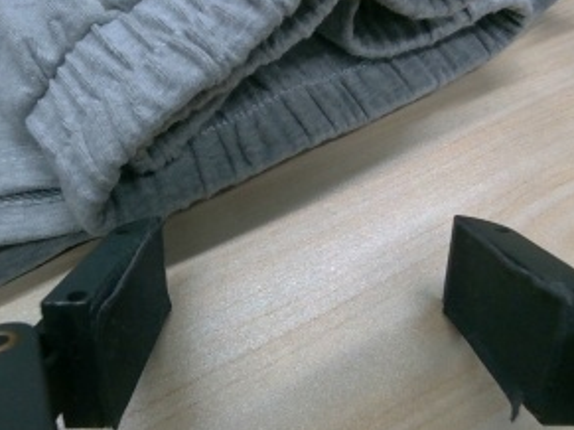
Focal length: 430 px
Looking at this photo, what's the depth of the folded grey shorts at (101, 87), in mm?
98 mm
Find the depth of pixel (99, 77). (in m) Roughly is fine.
0.10 m
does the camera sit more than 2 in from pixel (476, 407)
Yes
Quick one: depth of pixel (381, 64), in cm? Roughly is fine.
14 cm
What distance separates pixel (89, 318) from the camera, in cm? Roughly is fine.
6 cm
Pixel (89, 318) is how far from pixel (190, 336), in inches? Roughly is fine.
2 in
